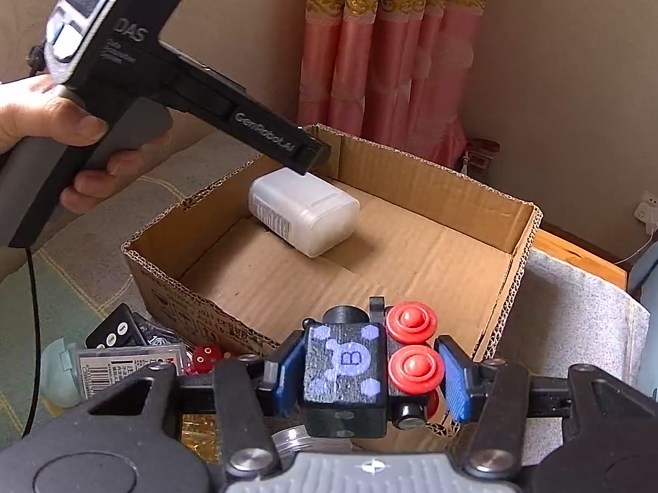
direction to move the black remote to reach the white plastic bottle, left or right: right
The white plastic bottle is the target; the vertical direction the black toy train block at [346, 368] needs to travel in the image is up.
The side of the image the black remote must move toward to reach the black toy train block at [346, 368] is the right.
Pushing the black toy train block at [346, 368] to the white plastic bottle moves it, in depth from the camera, farther
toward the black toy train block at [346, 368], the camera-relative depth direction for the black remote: closer
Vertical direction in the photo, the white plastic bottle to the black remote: down.
